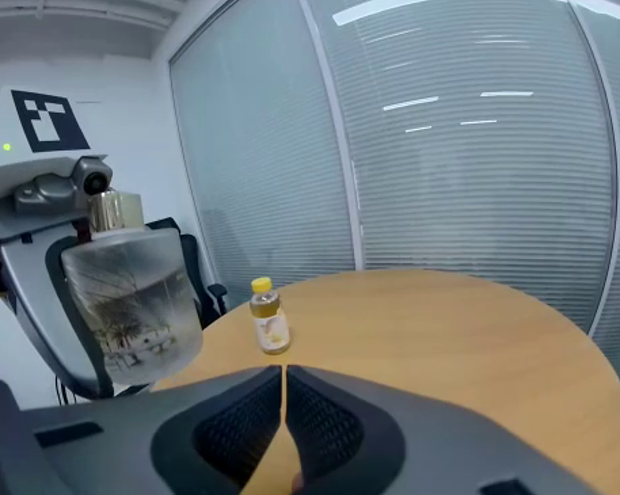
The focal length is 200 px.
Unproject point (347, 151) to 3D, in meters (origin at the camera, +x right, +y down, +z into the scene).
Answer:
(0.156, -0.384, 0.790)

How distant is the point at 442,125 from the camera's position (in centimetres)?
61.3

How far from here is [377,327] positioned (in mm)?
468

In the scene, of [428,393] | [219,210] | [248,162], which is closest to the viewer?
[428,393]

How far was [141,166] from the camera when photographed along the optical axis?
1.137 m

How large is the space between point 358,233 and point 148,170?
1.480 metres

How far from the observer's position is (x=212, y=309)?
4.324 feet

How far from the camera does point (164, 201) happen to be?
1.271 meters

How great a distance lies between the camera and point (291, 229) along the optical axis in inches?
40.01

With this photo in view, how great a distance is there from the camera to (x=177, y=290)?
3.82 inches

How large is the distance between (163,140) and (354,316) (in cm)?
176.0

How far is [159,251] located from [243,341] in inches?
18.66

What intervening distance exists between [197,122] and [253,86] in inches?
19.17

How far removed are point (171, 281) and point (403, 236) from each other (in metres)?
0.827

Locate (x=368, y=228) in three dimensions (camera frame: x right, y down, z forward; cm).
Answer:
(24.1, -7.9, 84.7)

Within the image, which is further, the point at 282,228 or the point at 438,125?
the point at 282,228

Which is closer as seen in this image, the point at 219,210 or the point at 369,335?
the point at 369,335

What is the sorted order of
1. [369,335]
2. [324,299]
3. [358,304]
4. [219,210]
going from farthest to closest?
[219,210] > [324,299] > [358,304] > [369,335]

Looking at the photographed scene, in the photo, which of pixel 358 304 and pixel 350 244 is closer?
pixel 358 304

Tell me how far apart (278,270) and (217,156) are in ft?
2.526

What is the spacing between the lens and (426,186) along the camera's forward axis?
2.303 ft

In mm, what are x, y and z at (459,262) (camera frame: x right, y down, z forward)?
(572, 48, 711)

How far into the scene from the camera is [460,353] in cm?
33.4
